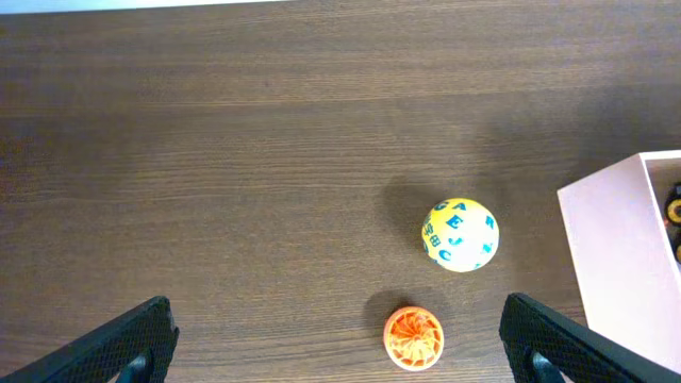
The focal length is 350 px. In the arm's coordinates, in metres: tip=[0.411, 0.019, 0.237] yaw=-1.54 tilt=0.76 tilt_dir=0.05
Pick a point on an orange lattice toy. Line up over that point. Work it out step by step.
Orange lattice toy: at (412, 333)
Spot straight below the gripper: (345, 305)
Error right in the image ~ 0.058 m
Error up in the image ~ -0.023 m
Image right, in the arm's axes = (cos(yaw), sin(yaw)) = (cos(-1.54), sin(-1.54)) = (0.031, -1.000)
Image up, in the arm's axes = (-sin(yaw), cos(yaw)) = (1.000, 0.031)
Move = error right * image right + error up * image up = 0.058 * (0.031, -1.000) + (-0.023) * (1.000, 0.031) = (-0.021, -0.059) m
Target = tip + move = (0.411, 0.019) + (-0.021, -0.059) = (0.390, -0.040) m
Length of the move = sqrt((-0.021)**2 + (-0.059)**2) = 0.063 m
Lined up already (within 0.02 m)? 0.063 >= 0.02, so no
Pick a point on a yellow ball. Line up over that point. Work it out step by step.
Yellow ball: at (460, 232)
Spot straight below the gripper: (345, 305)
Error right in the image ~ 0.096 m
Error up in the image ~ 0.060 m
Image right, in the arm's axes = (cos(yaw), sin(yaw)) = (cos(-1.54), sin(-1.54)) = (0.031, -1.000)
Image up, in the arm's axes = (-sin(yaw), cos(yaw)) = (1.000, 0.031)
Move = error right * image right + error up * image up = 0.096 * (0.031, -1.000) + 0.060 * (1.000, 0.031) = (0.063, -0.094) m
Target = tip + move = (0.411, 0.019) + (0.063, -0.094) = (0.474, -0.075) m
Length of the move = sqrt(0.063**2 + (-0.094)**2) = 0.113 m
Lined up already (within 0.02 m)? 0.113 >= 0.02, so no
